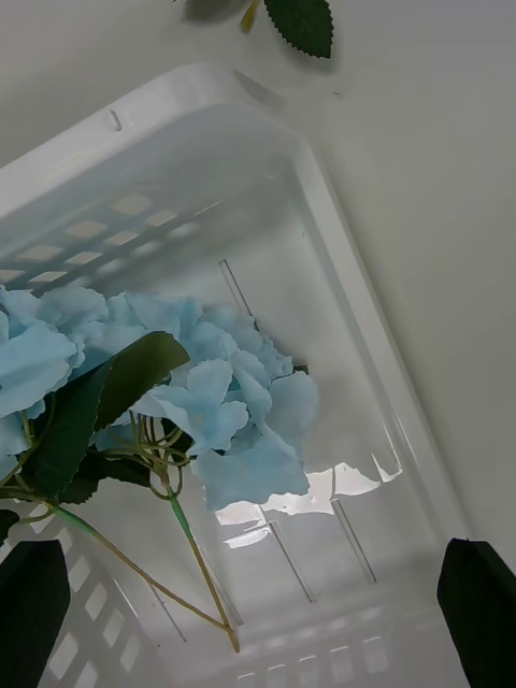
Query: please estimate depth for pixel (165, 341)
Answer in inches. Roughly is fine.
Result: 7 inches
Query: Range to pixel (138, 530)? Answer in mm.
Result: 306 millimeters
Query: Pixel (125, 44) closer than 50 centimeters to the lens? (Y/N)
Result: Y
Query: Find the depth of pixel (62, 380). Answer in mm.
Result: 181 millimeters
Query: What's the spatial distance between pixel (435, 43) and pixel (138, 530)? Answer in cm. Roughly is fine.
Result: 36 centimeters
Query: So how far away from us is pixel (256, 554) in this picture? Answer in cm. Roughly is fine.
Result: 30 centimeters
